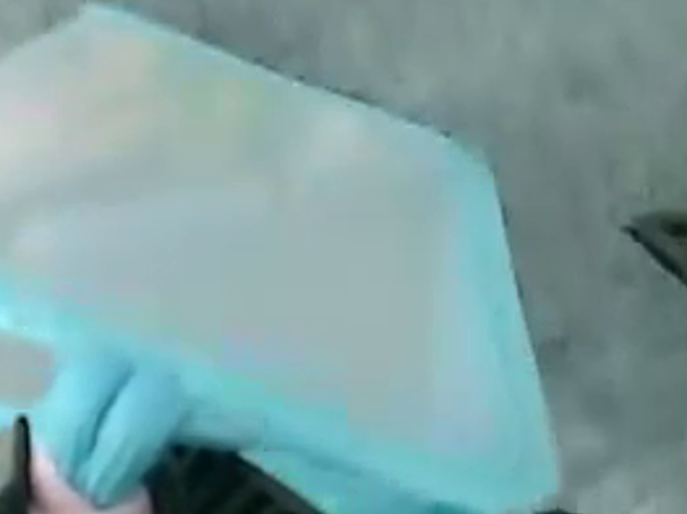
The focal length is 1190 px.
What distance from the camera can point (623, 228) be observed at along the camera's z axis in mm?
310

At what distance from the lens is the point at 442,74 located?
317 mm

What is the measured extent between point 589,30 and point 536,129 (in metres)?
0.031

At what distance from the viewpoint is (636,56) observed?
0.324 metres

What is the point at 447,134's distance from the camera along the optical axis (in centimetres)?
31.1

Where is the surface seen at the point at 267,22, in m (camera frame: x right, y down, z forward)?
(-0.020, -0.063, 0.319)

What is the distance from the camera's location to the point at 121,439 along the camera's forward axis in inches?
4.64

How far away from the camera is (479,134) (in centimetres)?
31.3

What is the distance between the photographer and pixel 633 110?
32.0 centimetres

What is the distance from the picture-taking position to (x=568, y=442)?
0.297m

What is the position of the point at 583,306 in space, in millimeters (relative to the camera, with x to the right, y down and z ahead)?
(58, 12, 304)

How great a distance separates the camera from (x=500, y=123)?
314 mm

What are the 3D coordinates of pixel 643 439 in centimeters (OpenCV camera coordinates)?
(7.1, 4.4, 29.9)
